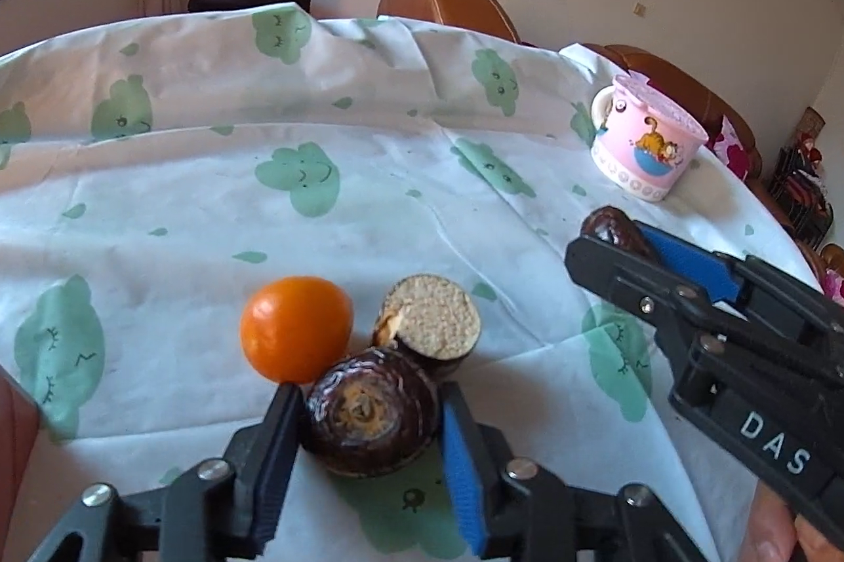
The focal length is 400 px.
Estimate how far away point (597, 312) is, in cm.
17.2
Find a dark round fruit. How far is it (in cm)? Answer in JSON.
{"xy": [372, 416], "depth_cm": 10.5}
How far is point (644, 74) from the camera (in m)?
1.755
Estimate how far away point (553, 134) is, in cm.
31.5
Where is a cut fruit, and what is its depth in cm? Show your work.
Location: (431, 318)
Edge pixels: (384, 300), (477, 340)
Apparent size = √((477 - 384)² + (340 - 300)²) = 101 px
True size ≈ 3.2 cm
Distance from the camera = focal length × true size / apparent size = 400 × 3.2 / 101 = 12.7 cm
